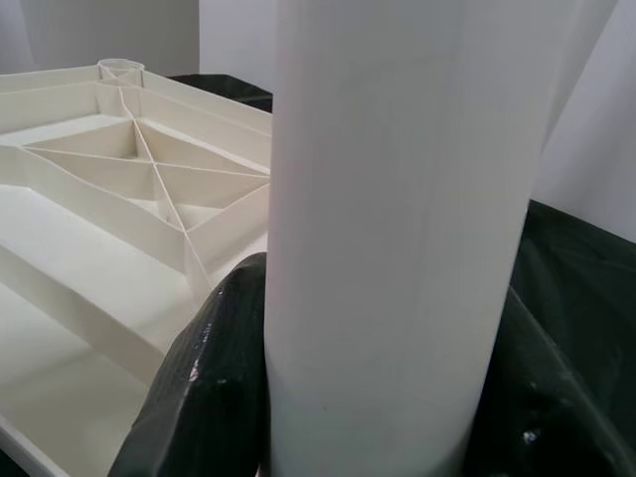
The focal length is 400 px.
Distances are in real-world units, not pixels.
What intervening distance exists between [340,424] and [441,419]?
0.047 feet

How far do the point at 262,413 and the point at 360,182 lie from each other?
0.125 feet

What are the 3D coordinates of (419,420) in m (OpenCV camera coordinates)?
(0.014, 0.026, 0.056)

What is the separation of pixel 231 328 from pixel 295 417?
0.016 metres

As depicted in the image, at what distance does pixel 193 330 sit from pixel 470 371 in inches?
1.64

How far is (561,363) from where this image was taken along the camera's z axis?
0.057 meters

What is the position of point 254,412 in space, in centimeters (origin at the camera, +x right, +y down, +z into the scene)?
(-0.9, 2.6, 5.8)

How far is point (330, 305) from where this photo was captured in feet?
0.175

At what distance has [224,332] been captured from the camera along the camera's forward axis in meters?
0.060

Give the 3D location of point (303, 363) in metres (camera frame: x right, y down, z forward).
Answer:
(-0.002, 0.018, 0.056)

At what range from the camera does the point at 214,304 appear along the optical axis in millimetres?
66

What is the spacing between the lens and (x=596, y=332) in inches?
11.83

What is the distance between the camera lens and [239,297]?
0.066 m

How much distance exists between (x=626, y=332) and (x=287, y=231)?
355 mm

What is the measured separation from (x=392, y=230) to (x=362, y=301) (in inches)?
0.40

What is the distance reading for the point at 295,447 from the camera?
0.195 ft

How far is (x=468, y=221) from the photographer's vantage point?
0.172ft

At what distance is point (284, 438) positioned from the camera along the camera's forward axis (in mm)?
60
